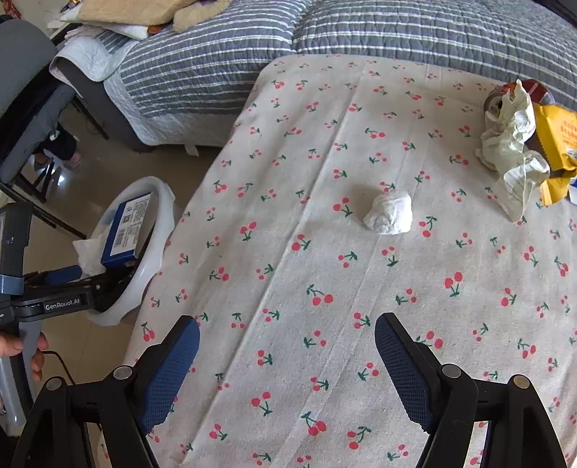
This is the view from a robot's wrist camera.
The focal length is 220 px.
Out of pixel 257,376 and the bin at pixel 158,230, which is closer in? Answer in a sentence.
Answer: For pixel 257,376 versus the bin at pixel 158,230, closer to the camera is pixel 257,376.
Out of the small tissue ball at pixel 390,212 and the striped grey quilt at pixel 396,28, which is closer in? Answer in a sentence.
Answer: For the small tissue ball at pixel 390,212 versus the striped grey quilt at pixel 396,28, closer to the camera is the small tissue ball.
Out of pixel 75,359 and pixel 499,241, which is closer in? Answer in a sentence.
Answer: For pixel 75,359 versus pixel 499,241, closer to the camera is pixel 499,241.
